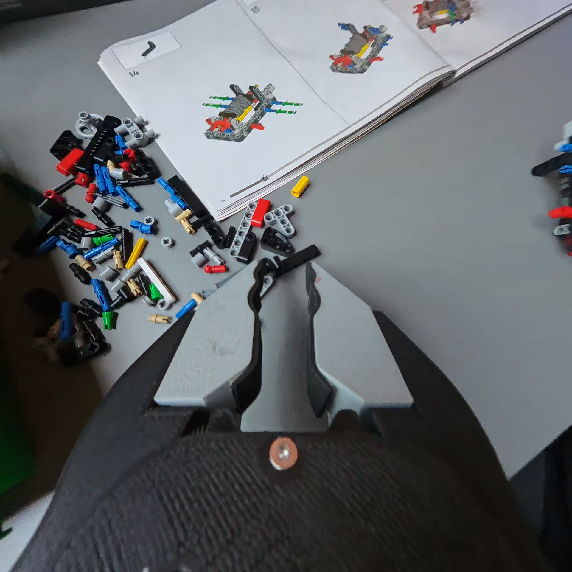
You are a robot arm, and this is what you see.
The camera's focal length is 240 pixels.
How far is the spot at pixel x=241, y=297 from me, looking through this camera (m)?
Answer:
0.101 m
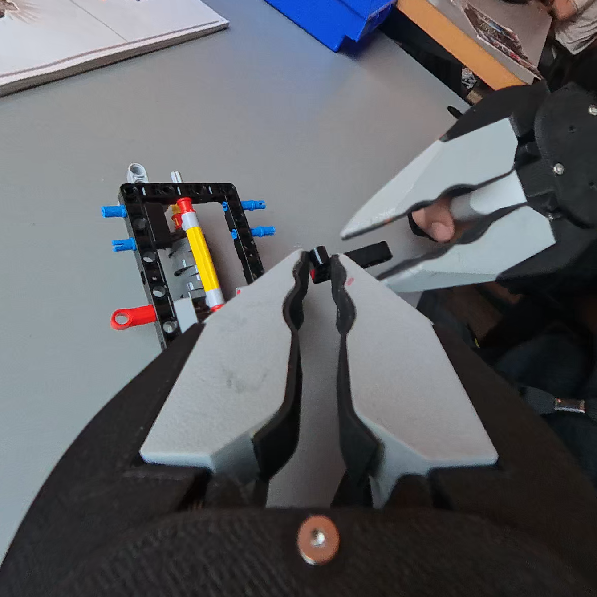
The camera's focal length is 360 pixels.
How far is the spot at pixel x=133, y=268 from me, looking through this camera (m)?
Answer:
0.191 m
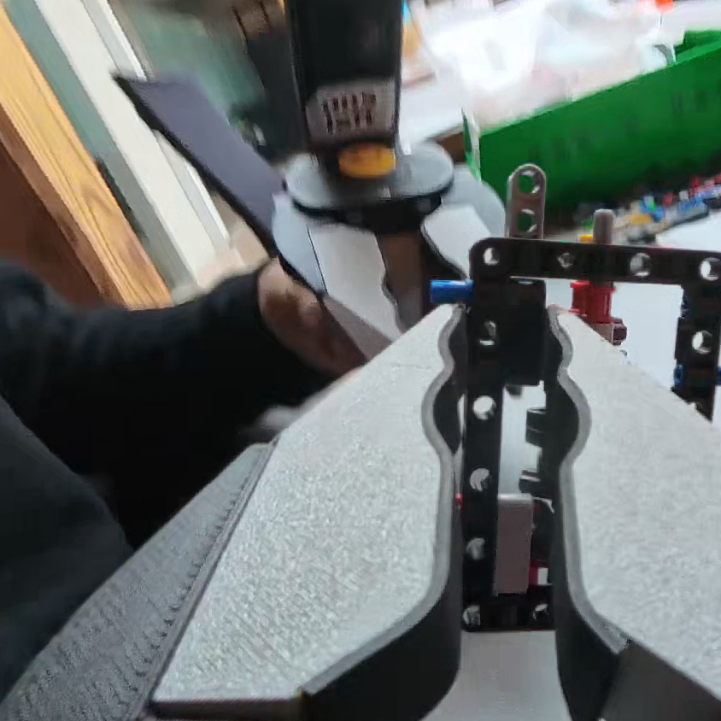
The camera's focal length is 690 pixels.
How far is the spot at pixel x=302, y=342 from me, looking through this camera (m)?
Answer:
0.380 m
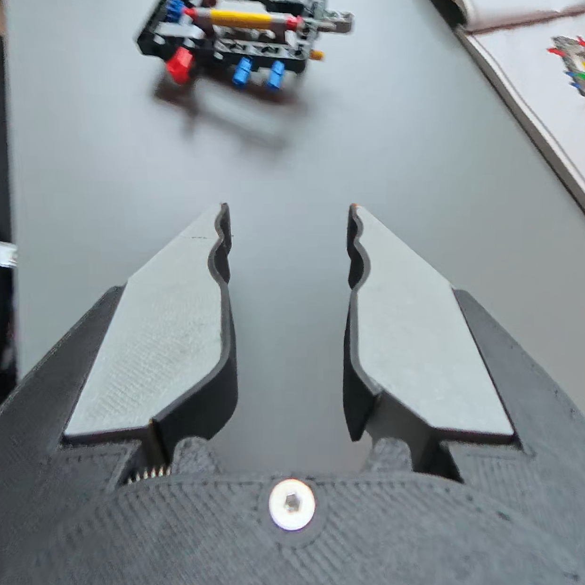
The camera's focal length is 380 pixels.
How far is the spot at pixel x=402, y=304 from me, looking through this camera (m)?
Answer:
0.090 m
